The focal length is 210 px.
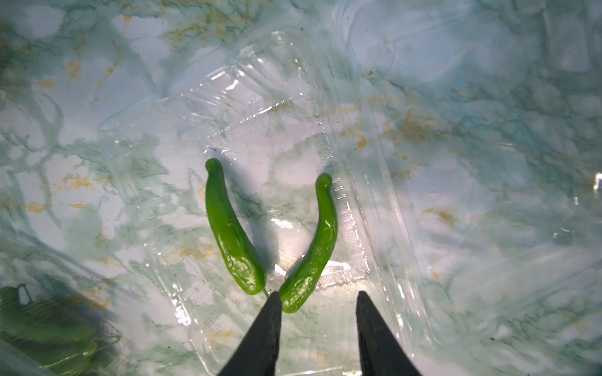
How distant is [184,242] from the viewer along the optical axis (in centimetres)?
18.5

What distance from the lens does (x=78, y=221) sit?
20.1 centimetres

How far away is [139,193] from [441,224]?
0.245 metres

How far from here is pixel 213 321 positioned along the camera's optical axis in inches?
7.61

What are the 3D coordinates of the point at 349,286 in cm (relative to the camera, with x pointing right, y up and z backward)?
(3.0, -7.5, -16.5)

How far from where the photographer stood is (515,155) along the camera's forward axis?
0.434 ft

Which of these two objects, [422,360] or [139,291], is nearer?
[422,360]

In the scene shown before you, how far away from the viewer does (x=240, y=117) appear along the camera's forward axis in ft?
0.519

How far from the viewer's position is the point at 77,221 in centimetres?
20.2

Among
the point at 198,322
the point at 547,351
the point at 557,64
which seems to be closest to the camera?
the point at 557,64

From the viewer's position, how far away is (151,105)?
0.555ft

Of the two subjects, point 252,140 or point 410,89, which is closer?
point 410,89

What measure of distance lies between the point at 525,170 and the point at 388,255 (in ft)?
0.328

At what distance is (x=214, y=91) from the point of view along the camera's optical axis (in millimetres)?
158

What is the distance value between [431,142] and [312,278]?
12.1cm

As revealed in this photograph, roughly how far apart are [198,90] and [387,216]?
6.57 inches

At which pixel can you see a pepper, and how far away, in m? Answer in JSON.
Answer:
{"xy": [317, 241], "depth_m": 0.155}

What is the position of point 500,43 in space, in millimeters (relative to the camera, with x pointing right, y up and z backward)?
(112, 78, -124)
